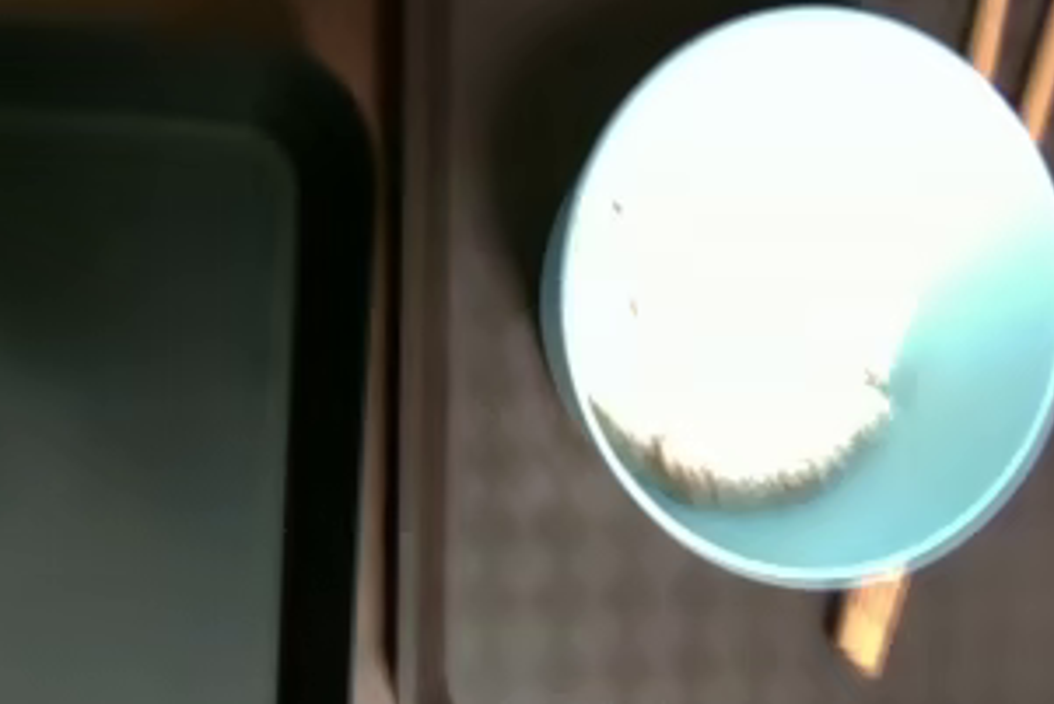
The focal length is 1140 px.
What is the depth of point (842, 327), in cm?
28.0
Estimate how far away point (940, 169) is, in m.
0.25
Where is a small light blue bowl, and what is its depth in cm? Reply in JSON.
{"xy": [814, 103], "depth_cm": 26.3}
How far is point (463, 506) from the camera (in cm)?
27.0
